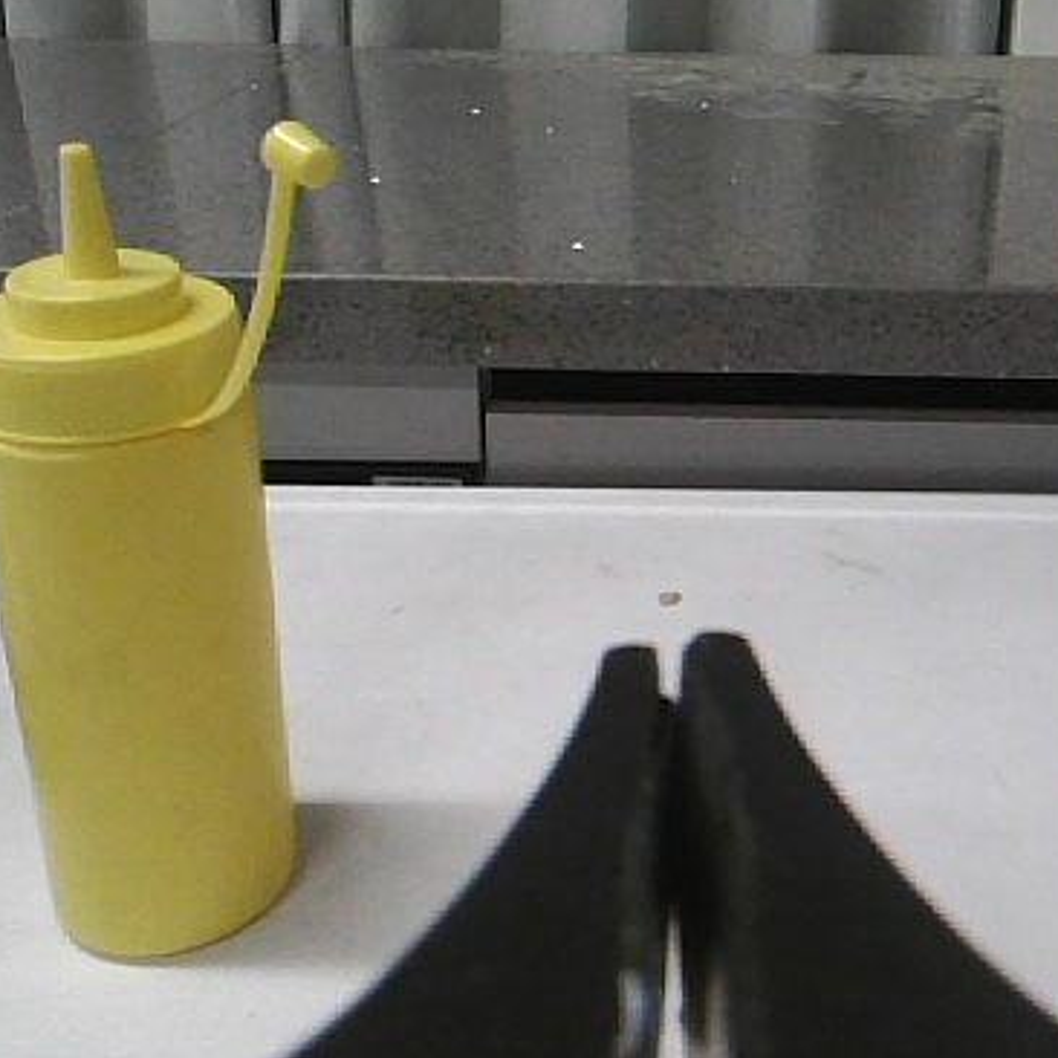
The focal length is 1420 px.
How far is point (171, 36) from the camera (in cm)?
118.0
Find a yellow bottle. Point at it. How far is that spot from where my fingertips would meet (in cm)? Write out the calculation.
Where the fingertips would meet: at (709, 750), depth ~ 11.7 cm
Yellow bottle: at (108, 365), depth ~ 30.8 cm
Forward = object depth - fingertip depth = 30.8 - 11.7 = 19.1 cm
Right of the fingertips ~ -12.4 cm
Down from the fingertips ~ -3.1 cm
Straight-line distance = sqrt(forward**2 + right**2 + down**2) = sqrt(19.1**2 + (-12.4)**2 + (-3.1)**2) = 23.0 cm
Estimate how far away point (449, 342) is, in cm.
59.4
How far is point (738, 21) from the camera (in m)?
1.22
